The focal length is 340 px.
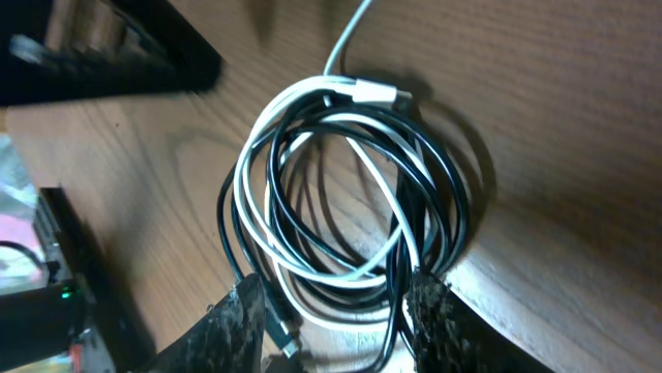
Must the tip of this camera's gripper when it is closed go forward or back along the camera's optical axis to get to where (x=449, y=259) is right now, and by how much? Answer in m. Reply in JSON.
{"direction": "forward", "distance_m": 0.037}

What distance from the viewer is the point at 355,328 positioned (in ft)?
0.532

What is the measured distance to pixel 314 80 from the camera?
150 mm

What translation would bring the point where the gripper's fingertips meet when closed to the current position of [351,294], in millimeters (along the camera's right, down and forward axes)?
(11, 18, 68)

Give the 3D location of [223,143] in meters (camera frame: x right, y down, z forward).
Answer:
(-0.071, -0.028, 0.230)

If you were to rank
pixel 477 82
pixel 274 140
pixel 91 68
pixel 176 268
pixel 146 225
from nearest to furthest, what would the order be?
pixel 91 68 < pixel 477 82 < pixel 274 140 < pixel 176 268 < pixel 146 225

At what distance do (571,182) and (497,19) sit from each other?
68mm

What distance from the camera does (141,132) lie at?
305 mm

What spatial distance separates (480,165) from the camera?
0.131m

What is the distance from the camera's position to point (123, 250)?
32.0 cm

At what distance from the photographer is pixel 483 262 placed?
130 millimetres

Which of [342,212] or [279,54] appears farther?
[279,54]

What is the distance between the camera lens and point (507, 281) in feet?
0.408

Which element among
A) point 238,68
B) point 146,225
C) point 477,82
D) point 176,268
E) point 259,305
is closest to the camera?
point 259,305

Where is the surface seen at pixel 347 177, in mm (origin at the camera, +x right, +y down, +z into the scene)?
(10, -4, 169)

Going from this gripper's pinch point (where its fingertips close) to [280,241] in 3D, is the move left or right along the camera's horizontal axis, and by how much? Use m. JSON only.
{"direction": "left", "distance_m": 0.024}

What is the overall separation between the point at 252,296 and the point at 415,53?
0.123m

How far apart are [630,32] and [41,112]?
66.6cm

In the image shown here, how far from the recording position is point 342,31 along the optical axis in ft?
0.566

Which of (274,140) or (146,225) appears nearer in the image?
(274,140)

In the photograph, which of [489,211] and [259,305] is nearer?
[259,305]

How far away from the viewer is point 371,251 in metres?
0.159

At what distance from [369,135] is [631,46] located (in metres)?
0.090

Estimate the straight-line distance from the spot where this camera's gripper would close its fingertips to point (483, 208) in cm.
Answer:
7.5

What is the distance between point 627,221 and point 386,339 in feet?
0.296

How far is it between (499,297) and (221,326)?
0.104m

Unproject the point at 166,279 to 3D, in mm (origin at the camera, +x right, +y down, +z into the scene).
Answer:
(-132, 77, 272)
